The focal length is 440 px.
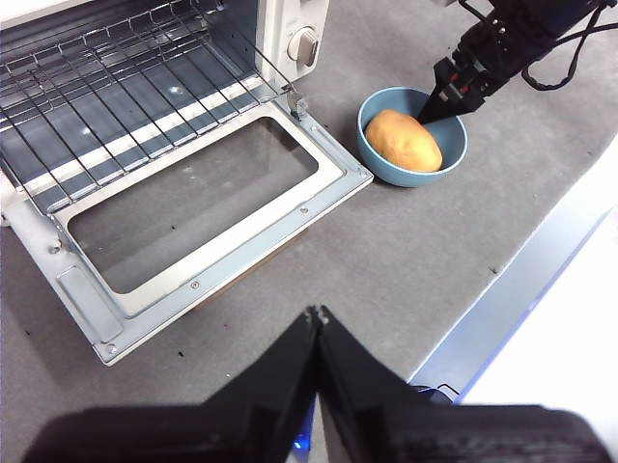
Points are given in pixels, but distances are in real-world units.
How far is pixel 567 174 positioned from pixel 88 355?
564mm

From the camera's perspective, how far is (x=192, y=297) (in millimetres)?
356

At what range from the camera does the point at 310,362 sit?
0.103m

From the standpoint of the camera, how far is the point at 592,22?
39.8 centimetres

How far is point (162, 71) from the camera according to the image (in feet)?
1.554

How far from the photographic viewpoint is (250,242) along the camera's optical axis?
0.391 meters

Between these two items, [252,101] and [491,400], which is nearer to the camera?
[491,400]

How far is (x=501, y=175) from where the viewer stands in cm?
53.5

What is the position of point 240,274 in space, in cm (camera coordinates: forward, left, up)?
(41.7, 7.2, -4.0)

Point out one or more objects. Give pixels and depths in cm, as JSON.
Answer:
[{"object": "potato", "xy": [405, 142], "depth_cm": 45.5}, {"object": "oven door", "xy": [194, 225], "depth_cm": 43.7}, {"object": "bowl", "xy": [456, 155], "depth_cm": 46.6}]

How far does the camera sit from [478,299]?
0.448 m

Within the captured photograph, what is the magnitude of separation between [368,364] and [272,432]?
30mm

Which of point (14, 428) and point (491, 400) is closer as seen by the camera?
point (14, 428)

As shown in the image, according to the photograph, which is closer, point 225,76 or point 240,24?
point 240,24

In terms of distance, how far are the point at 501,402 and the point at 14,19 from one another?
491 millimetres

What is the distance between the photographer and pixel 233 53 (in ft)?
1.566

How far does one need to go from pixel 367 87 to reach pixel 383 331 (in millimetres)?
324

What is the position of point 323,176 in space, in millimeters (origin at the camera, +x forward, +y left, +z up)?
(442, -8, 57)
